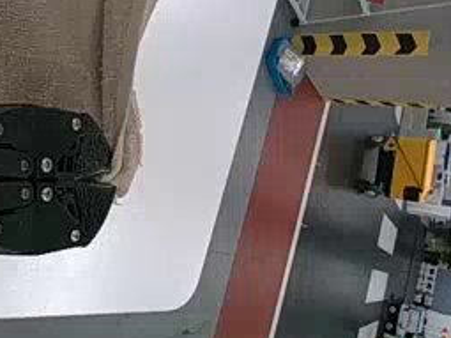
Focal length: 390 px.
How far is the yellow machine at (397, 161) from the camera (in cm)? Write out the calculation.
Physical span ≈ 68.2 cm
Opposite edges: (393, 196), (400, 137)
Apparent span = √((400 - 393)² + (196 - 137)²) = 59 px
Depth = focal length · physical span / apparent span = 390 · 68.2 / 59 = 450.8 cm
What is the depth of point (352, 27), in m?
2.19
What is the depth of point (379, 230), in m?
6.12
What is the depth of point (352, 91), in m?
2.71
